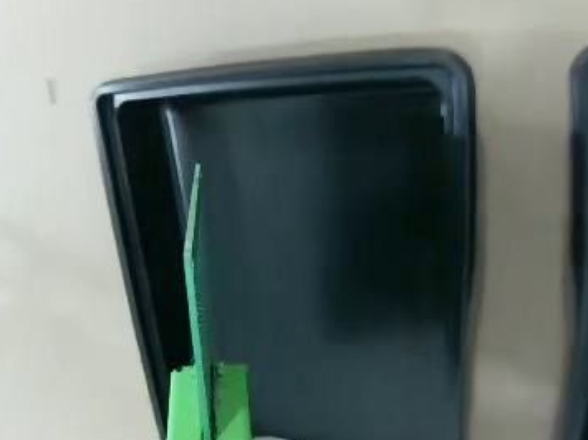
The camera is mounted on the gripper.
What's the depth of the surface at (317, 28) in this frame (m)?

0.199 meters.

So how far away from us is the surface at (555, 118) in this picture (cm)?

17.1 centimeters, roughly.

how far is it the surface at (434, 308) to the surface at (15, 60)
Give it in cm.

Estimated: 23.1 centimeters.

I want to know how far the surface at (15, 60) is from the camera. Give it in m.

0.274 meters or so.

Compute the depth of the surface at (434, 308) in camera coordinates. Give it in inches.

Around 8.1 inches.

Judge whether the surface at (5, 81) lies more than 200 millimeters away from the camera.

Yes

